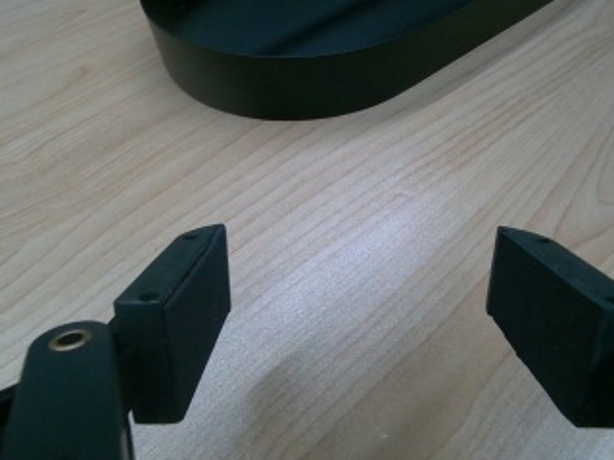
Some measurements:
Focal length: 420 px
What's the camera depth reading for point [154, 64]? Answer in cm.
About 21.7 cm from the camera.
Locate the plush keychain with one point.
I can't answer that: there isn't a plush keychain in the photo.
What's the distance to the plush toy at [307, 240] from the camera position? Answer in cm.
I'd need a view that shows the plush toy, and this one doesn't.
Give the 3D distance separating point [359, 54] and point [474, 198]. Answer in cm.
approx 7.2 cm
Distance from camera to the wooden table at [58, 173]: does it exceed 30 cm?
No.
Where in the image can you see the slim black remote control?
I don't see any slim black remote control in this image.
